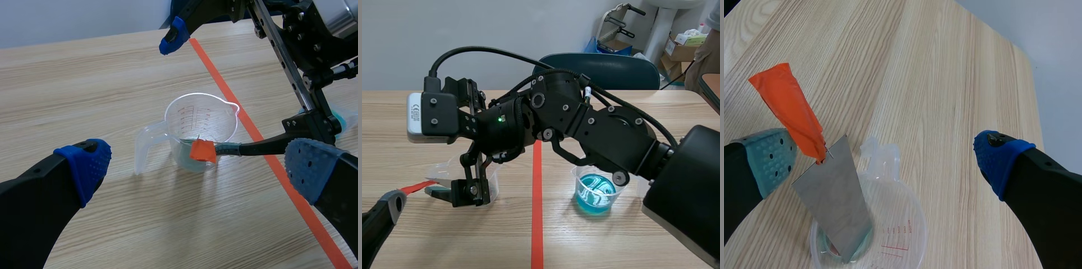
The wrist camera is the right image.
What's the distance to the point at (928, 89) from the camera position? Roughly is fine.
Maybe 38 cm.

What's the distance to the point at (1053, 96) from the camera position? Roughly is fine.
Maybe 63 cm.

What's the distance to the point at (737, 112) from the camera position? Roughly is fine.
Maybe 23 cm.

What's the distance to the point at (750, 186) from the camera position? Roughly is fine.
Maybe 8 cm.

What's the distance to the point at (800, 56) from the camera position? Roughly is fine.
Maybe 29 cm.

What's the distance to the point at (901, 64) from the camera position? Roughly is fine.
Maybe 37 cm.

